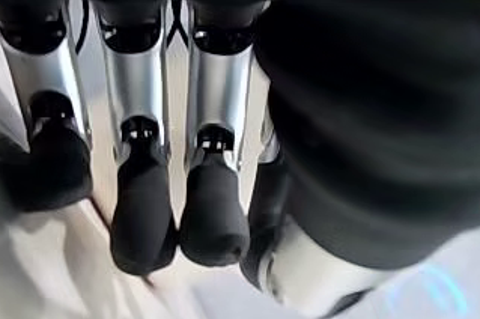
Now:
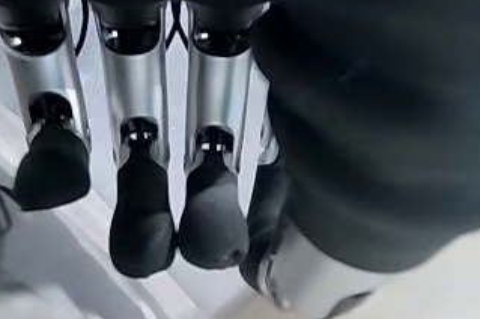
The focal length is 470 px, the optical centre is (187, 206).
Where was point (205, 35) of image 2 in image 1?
on the gripper
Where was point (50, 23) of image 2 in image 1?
on the gripper
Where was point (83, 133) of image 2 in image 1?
on the gripper
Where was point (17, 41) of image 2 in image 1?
on the gripper
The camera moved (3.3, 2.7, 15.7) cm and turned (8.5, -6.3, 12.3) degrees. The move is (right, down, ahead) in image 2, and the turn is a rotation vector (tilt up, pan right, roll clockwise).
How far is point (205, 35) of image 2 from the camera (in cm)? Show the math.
Match in image 1: it moves with the camera, so can't triangulate
Estimated depth ≈ 12.2 cm
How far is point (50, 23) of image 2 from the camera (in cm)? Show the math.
Match in image 1: it moves with the camera, so can't triangulate
Estimated depth ≈ 12.3 cm
